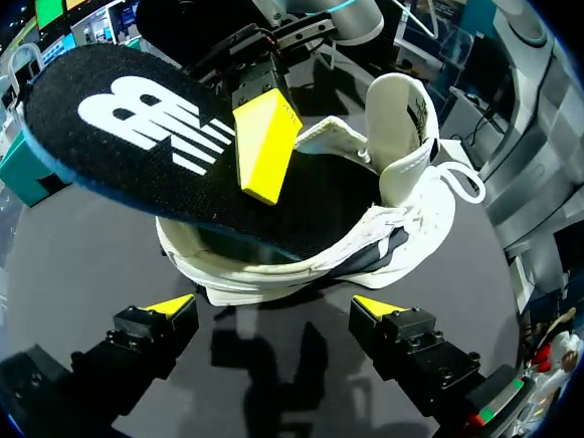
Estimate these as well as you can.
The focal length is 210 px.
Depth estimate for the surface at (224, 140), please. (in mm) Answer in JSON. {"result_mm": 71}
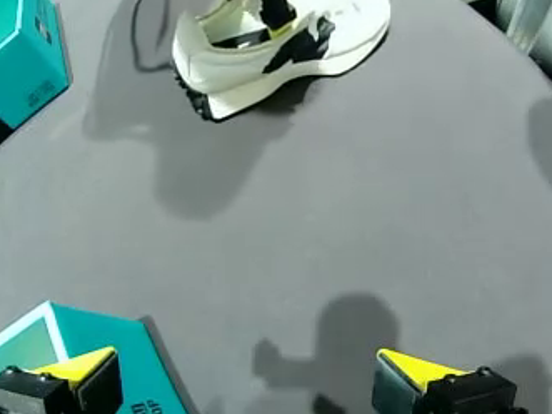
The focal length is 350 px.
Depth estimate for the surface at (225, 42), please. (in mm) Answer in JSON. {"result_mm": 374}
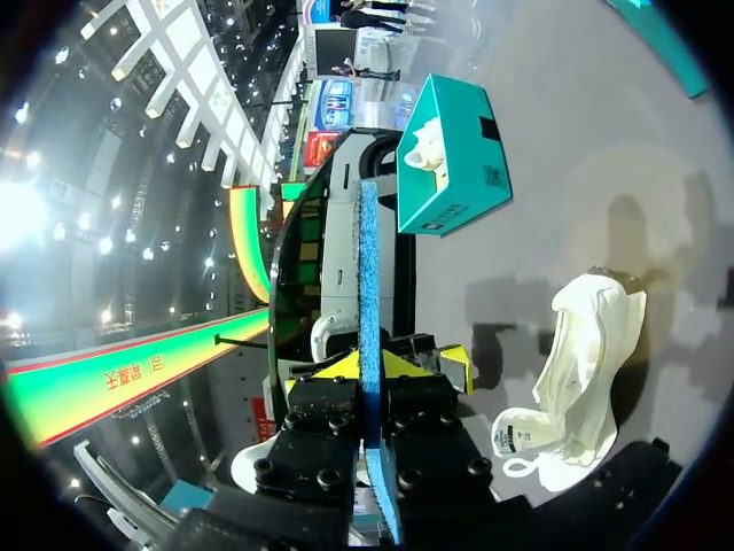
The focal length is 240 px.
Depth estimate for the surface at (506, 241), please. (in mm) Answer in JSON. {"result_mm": 420}
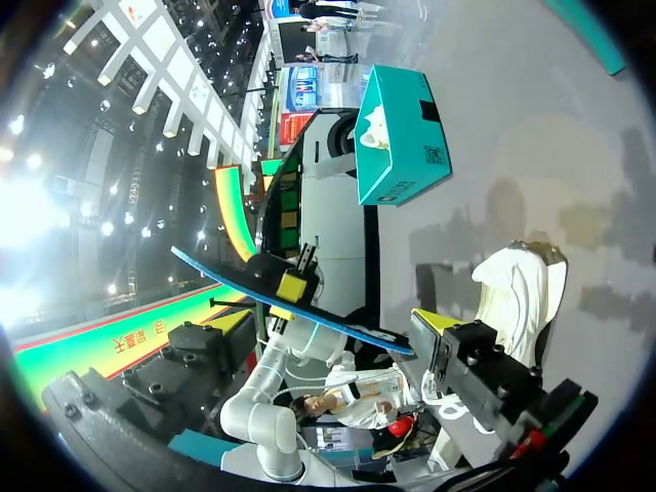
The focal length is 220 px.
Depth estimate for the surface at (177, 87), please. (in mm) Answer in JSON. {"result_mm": 3501}
